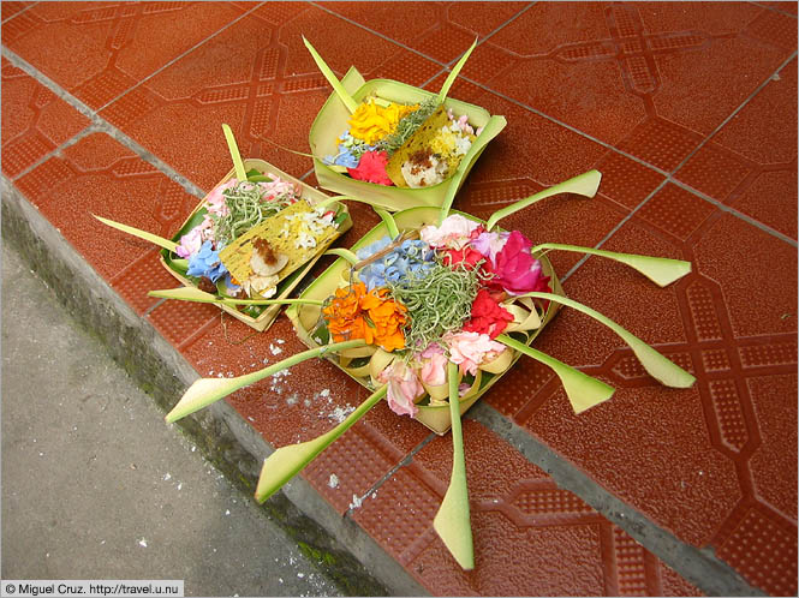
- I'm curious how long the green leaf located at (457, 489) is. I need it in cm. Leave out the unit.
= 12.8
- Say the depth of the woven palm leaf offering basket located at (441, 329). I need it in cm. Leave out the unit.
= 72.1
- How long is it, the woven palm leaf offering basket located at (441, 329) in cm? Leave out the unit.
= 37.5
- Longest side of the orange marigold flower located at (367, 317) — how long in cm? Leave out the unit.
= 5.2
